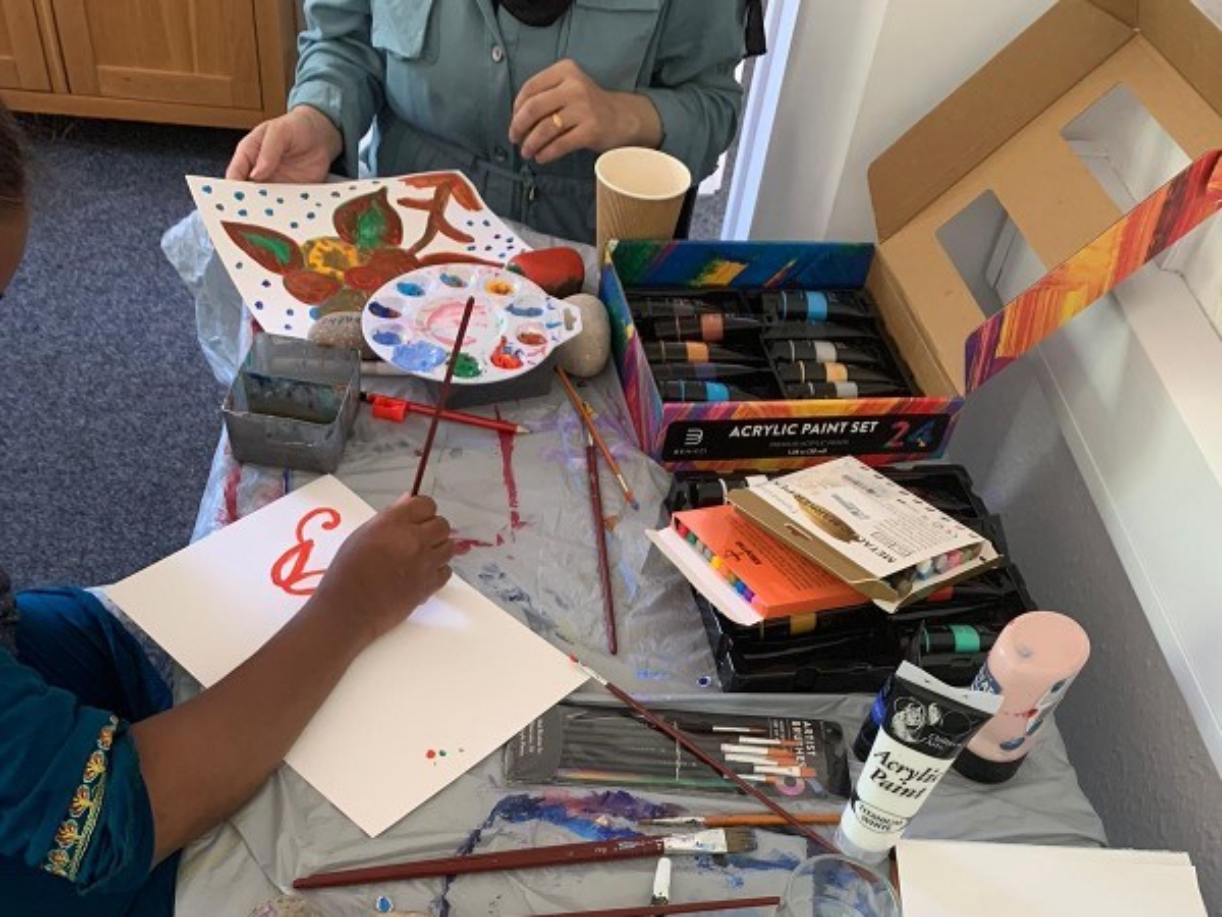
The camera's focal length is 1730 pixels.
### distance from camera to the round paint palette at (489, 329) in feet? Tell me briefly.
Roughly 4.6 feet.

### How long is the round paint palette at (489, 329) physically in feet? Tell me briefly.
I'd put the round paint palette at (489, 329) at 0.6 feet.

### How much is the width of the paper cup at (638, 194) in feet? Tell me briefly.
Around 0.3 feet, I'd say.

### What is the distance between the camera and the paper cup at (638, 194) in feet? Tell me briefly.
Depth: 4.9 feet.

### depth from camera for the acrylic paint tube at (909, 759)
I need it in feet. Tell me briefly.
That's 3.5 feet.

